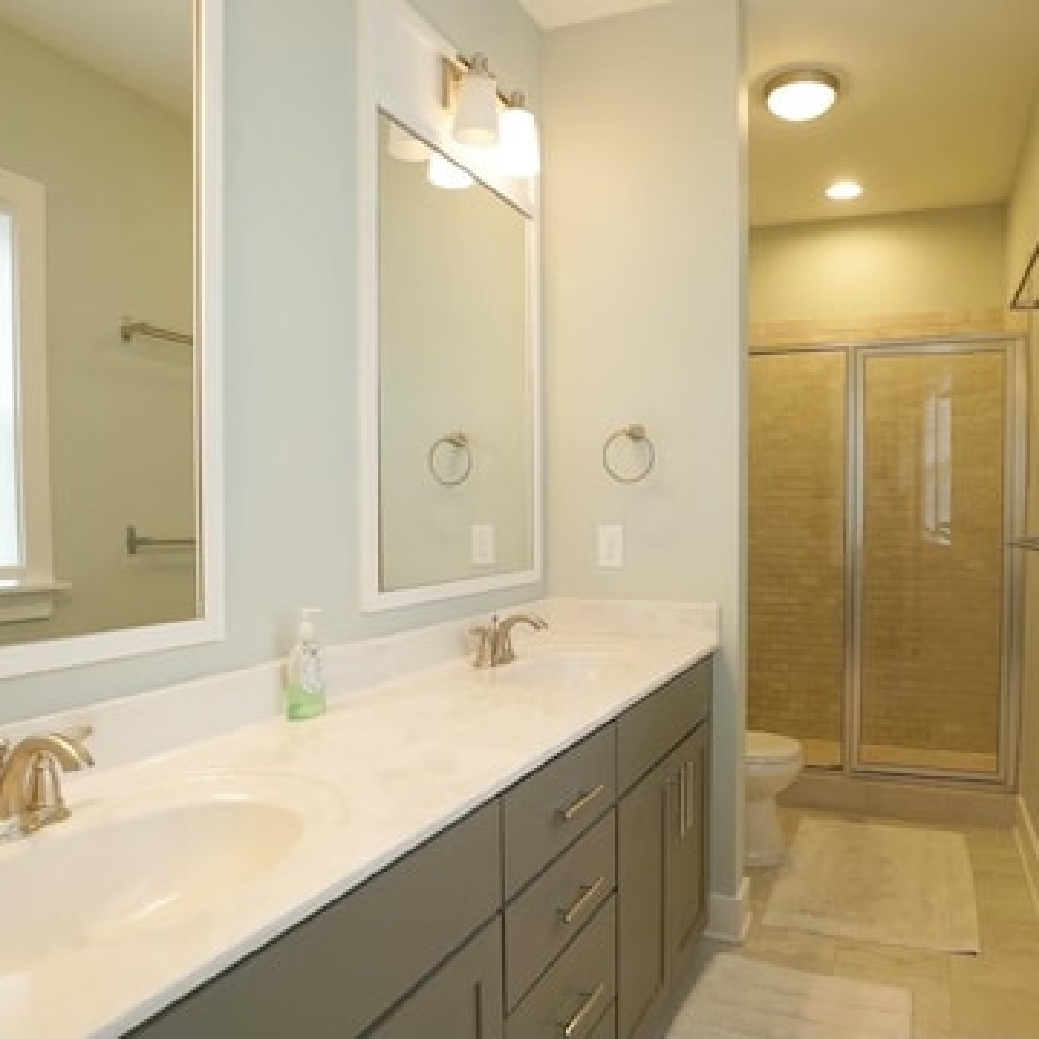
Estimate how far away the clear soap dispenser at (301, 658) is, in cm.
136.1
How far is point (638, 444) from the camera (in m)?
2.264
